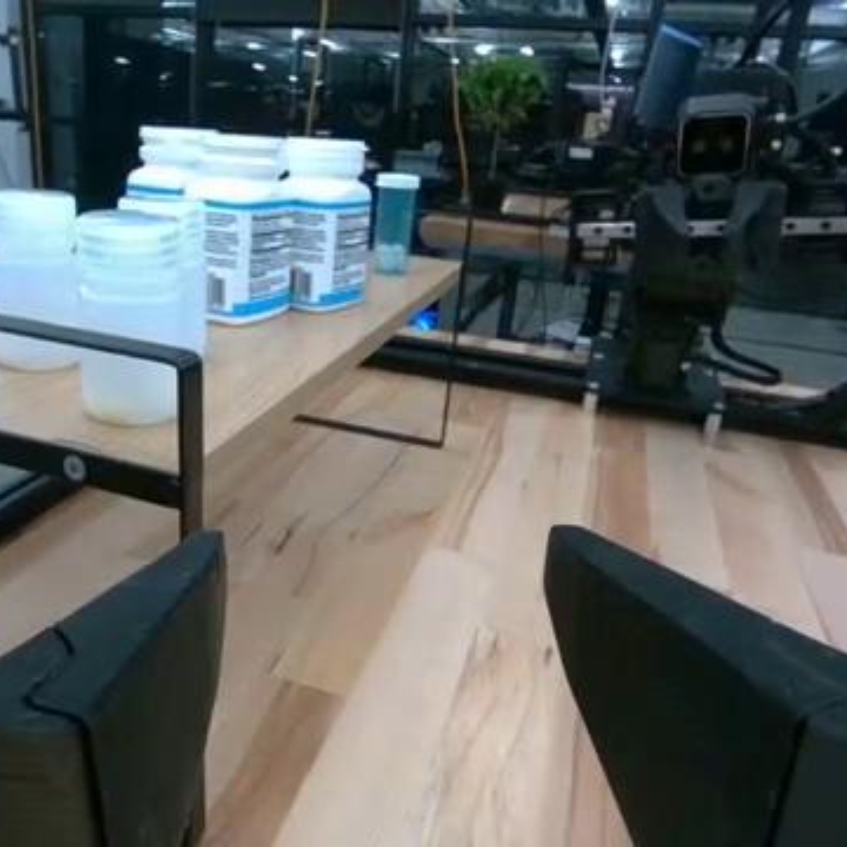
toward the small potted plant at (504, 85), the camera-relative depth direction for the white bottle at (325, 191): farther
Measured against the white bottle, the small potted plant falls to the right in the image.
